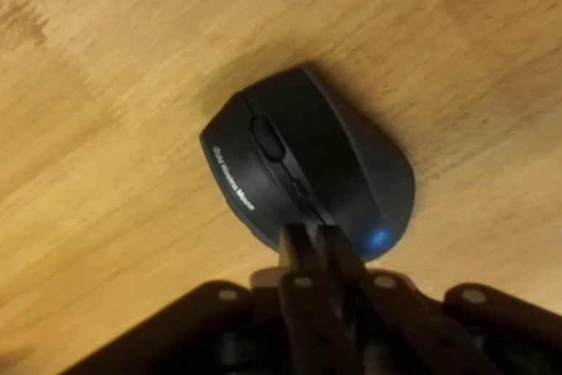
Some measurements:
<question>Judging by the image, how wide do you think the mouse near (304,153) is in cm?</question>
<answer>8.9</answer>
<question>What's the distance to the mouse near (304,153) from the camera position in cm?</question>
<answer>19.7</answer>
